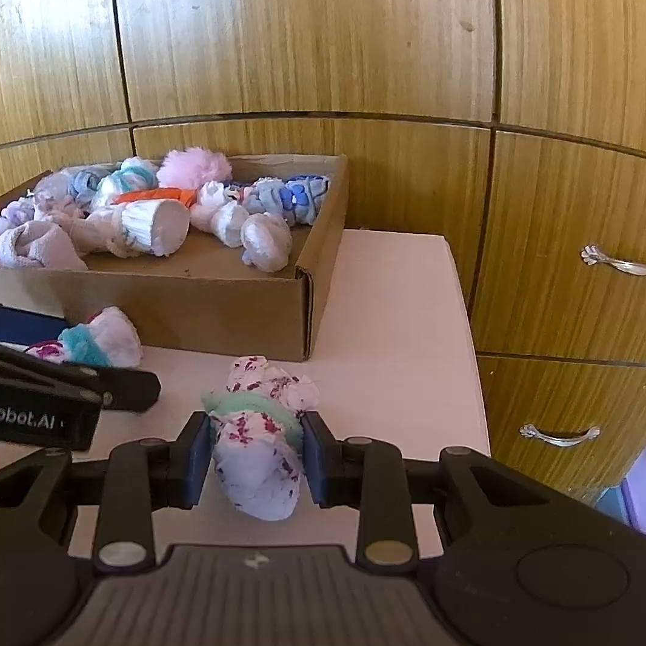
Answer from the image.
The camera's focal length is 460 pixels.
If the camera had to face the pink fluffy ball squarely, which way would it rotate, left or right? left
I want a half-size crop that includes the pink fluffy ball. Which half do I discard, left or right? right
